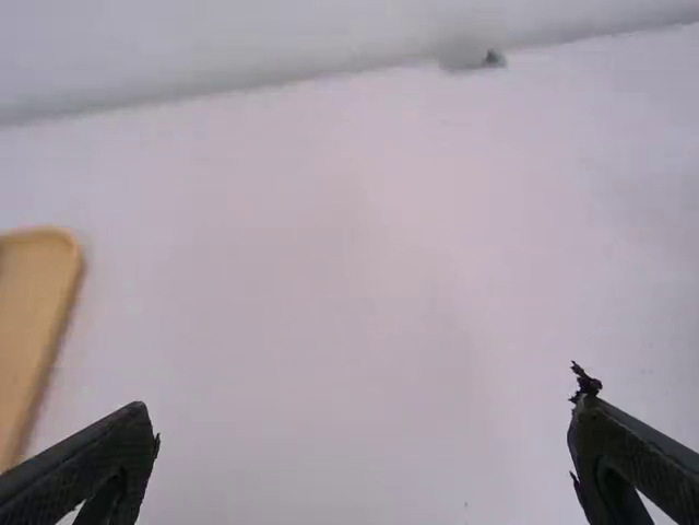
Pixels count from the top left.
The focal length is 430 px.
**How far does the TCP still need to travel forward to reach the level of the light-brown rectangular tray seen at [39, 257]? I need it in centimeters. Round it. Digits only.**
18

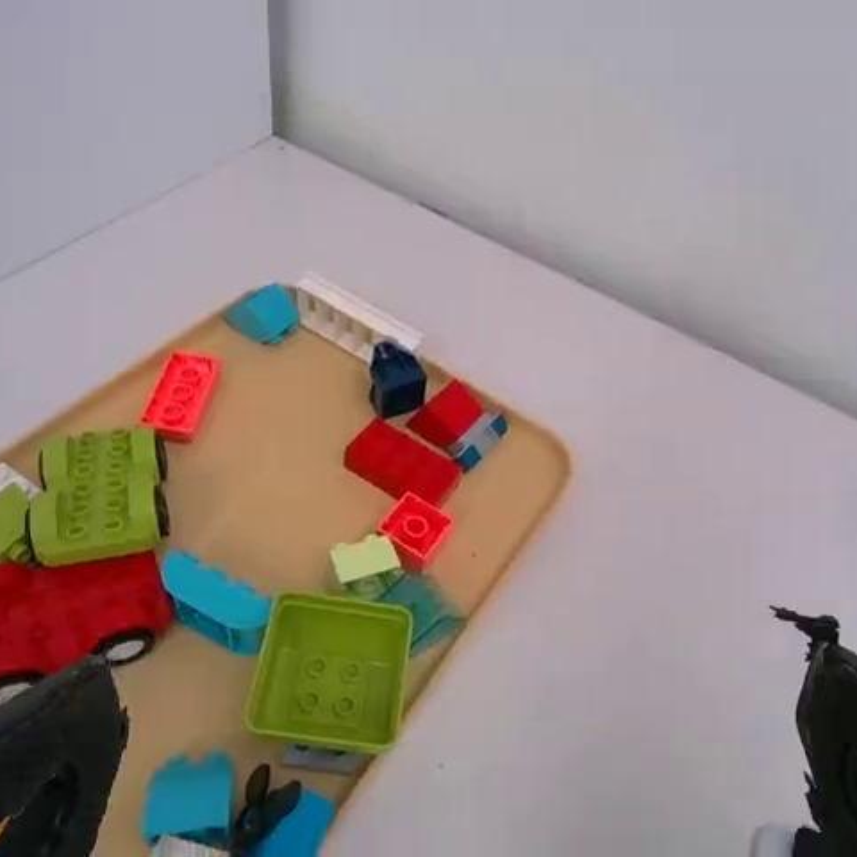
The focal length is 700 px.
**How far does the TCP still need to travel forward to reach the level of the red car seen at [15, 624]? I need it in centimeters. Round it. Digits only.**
17

